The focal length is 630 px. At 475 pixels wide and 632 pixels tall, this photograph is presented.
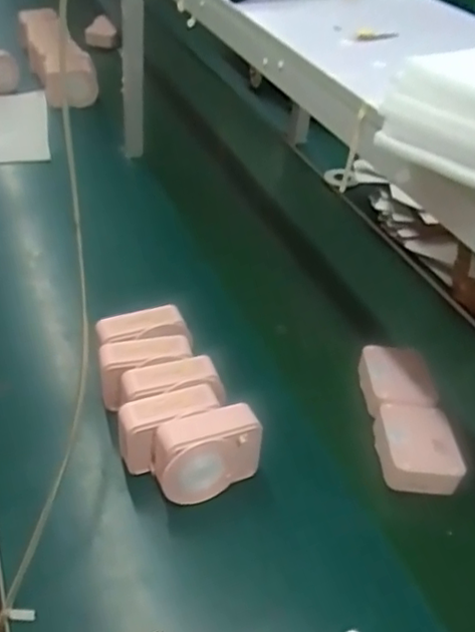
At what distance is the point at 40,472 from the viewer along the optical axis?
81.2cm

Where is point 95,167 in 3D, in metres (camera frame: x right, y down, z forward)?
(-0.312, -0.328, 1.402)

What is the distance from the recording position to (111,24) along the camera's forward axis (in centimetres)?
195.0

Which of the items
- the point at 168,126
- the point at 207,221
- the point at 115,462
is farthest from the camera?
the point at 168,126

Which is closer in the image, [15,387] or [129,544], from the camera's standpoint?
[129,544]

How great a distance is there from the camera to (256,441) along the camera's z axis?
780 millimetres

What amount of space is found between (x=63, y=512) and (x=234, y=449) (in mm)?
236

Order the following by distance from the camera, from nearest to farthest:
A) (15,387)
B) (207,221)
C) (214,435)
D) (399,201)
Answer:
(214,435)
(15,387)
(399,201)
(207,221)

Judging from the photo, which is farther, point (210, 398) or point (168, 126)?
point (168, 126)

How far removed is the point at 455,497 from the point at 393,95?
1.733ft

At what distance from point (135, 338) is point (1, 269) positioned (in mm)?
406

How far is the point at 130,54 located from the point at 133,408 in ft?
2.59

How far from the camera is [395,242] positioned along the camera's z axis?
50.10 inches

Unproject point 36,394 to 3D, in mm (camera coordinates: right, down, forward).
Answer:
(-290, 114, 911)

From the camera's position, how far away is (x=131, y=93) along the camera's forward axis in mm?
1341

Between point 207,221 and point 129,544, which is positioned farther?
point 207,221

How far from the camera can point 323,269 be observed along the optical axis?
1.38 metres

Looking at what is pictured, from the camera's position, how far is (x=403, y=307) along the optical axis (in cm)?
129.8

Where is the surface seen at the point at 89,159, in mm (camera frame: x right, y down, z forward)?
(-329, -350, 1420)

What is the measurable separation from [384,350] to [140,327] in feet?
1.27

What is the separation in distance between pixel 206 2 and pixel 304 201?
572mm

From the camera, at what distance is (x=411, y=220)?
4.111 feet

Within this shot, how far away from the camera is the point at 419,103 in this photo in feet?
1.75
